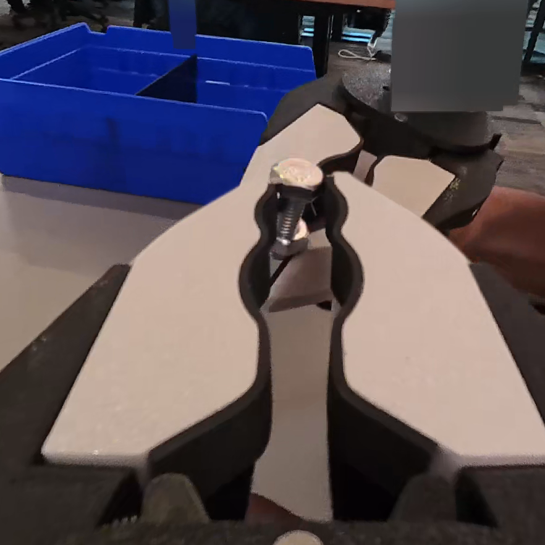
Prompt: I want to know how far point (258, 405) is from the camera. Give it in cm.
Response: 7.3 cm.

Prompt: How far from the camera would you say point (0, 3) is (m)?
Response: 4.052 m.

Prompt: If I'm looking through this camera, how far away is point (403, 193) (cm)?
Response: 17.5 cm.

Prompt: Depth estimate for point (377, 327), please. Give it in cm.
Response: 8.2 cm.

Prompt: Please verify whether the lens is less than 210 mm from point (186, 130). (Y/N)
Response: N.

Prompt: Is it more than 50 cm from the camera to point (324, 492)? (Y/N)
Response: N.

